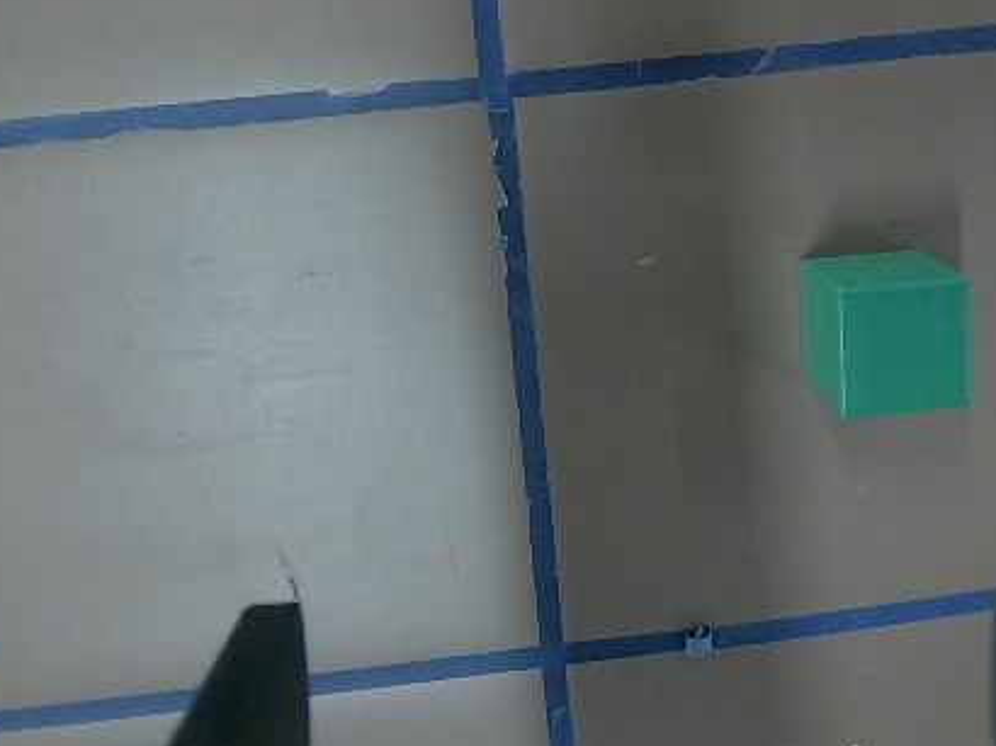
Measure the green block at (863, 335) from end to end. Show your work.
True size ~ 6.1 cm
Edge pixels: (805, 340), (970, 326)
Apparent size = sqrt((970 - 805)**2 + (340 - 326)**2) = 166 px
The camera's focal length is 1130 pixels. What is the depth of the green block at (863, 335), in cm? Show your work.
Distance = focal length * true size / apparent size = 1130 * 6.1 / 166 = 41.5 cm
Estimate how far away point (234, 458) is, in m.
0.446
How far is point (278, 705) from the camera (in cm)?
13.1
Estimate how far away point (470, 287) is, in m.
0.440
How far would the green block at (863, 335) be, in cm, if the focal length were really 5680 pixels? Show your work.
Distance = focal length * true size / apparent size = 5680 * 6.1 / 166 = 208.7 cm
